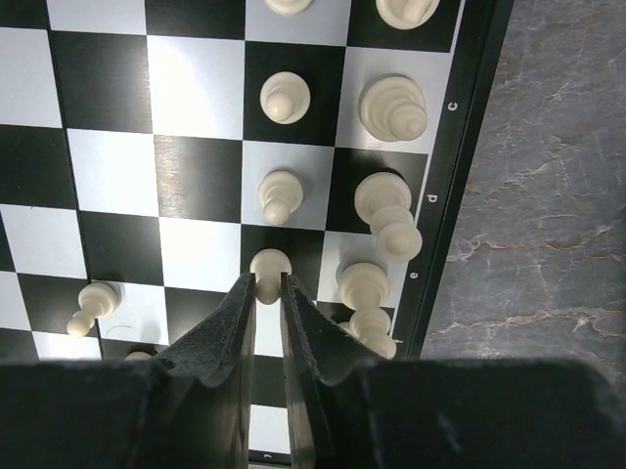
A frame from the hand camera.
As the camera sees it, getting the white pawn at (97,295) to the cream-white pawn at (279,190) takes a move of 7.3cm right, 4.0cm up and 2.4cm back.
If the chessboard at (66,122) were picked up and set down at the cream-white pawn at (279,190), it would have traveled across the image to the right.
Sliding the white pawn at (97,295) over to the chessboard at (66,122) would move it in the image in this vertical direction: up.
